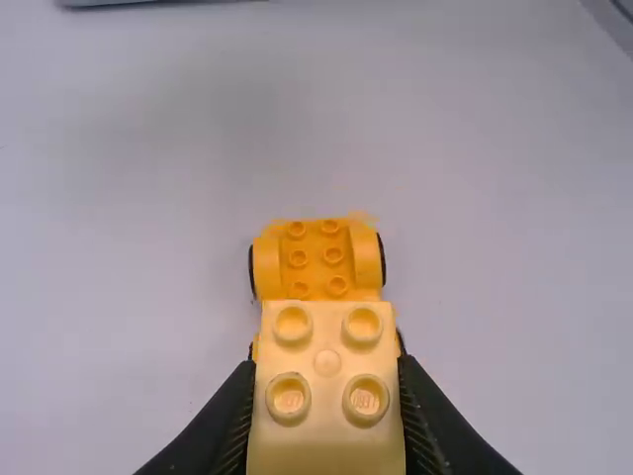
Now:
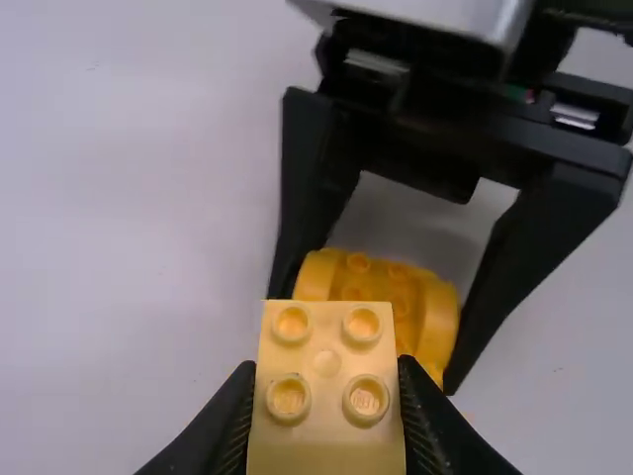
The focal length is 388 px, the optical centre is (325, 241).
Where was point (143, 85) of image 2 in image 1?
[44, 157]
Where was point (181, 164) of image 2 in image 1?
[95, 223]
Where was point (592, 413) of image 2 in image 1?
[474, 336]
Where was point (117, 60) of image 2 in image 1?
[13, 140]
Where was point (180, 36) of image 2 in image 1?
[69, 100]
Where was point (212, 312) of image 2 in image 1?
[148, 344]
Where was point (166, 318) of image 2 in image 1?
[110, 360]
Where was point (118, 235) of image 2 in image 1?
[51, 301]
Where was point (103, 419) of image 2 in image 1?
[72, 459]
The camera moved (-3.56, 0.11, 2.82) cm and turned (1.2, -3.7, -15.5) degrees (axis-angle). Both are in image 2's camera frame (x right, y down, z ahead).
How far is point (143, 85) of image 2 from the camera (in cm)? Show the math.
In image 1: (44, 157)
Lens distortion: small
With the camera's turn undone = (44, 157) rotated by (-1.2, 3.7, 15.5) degrees = (111, 103)
Parallax in x = 111 − 143 = -32 px
Pixels from centre = 111 − 325 = -214 px
Depth = (focal length × move right − pixels from centre × move ahead) ÷ parallax = (388 × (-3.56) − (-214) × 2.82) ÷ (-32) = (-1381.28 − (-603.48)) ÷ (-32) = -777.8 ÷ (-32) = 24.3 cm
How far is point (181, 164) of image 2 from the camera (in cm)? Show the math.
In image 1: (95, 223)
Lens distortion: small
With the camera's turn undone = (95, 223) rotated by (-1.2, 3.7, 15.5) degrees = (139, 176)
Parallax in x = 139 − 181 = -42 px
Pixels from centre = 139 − 325 = -186 px
Depth = (focal length × move right − pixels from centre × move ahead) ÷ parallax = (388 × (-3.56) − (-186) × 2.82) ÷ (-42) = (-1381.28 − (-524.52)) ÷ (-42) = -856.76 ÷ (-42) = 20.4 cm
